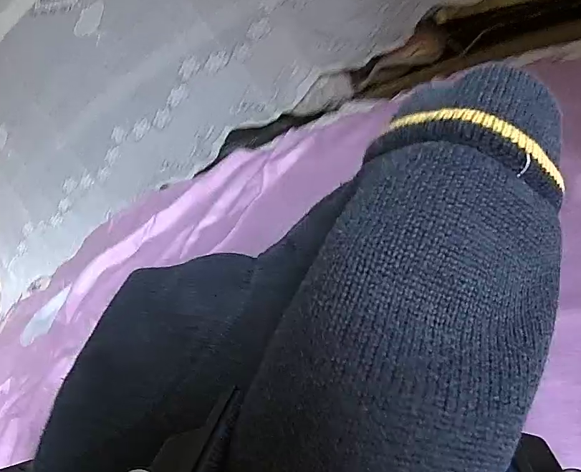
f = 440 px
Does the camera see the spot at pixel <169, 193> at a greater distance than the spot at pixel <289, 401>?
(A) Yes
(B) No
Answer: A
Work out which of the spot at pixel <506, 50> and the spot at pixel <364, 221> is closer to the camera.
(A) the spot at pixel <364, 221>
(B) the spot at pixel <506, 50>
Answer: A
Give the depth of the spot at pixel <392, 330> relative to the camera.
(A) 8.9 cm
(B) 5.4 cm
Answer: A
Taking depth into account, what's the distance between the spot at pixel <392, 330> and the spot at pixel <506, 50>?
(A) 135.2 cm
(B) 63.2 cm
Answer: B
Give me the depth of the spot at pixel <320, 296>.
(A) 10.2 cm
(B) 3.0 cm
(C) 18.6 cm
(D) 5.6 cm
Answer: A
